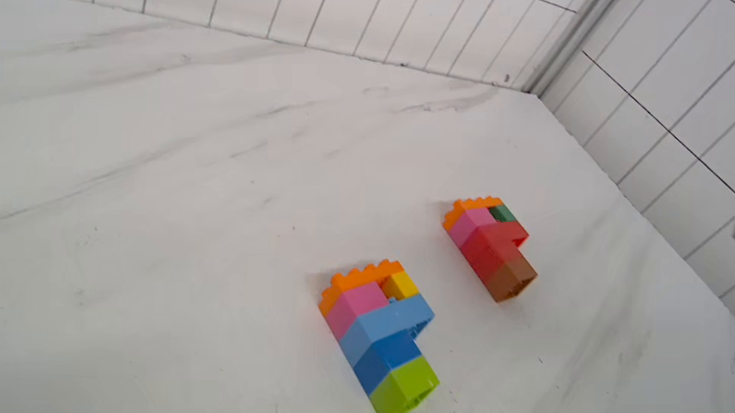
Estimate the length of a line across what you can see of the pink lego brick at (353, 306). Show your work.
Real size: about 4.3 cm
Edges: (329, 326), (380, 287)
Apparent size = sqrt((380 - 329)^2 + (326 - 287)^2) = 64 px
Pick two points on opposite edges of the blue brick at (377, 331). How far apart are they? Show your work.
Real size: about 6.8 cm
Edges: (343, 349), (428, 306)
Apparent size = sqrt((428 - 343)^2 + (349 - 306)^2) = 95 px
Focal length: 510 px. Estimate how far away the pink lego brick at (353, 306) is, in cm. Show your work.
Distance = focal length * real size / apparent size = 510 * 4.3 / 64 = 34.3 cm
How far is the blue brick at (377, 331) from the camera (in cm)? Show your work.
Distance = focal length * real size / apparent size = 510 * 6.8 / 95 = 36.5 cm
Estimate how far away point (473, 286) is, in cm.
45.2
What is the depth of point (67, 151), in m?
0.36
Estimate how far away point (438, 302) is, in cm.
41.9
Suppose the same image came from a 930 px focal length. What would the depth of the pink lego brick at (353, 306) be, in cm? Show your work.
Distance = focal length * real size / apparent size = 930 * 4.3 / 64 = 62.5 cm
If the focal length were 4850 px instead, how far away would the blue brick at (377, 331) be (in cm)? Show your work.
Distance = focal length * real size / apparent size = 4850 * 6.8 / 95 = 347.2 cm
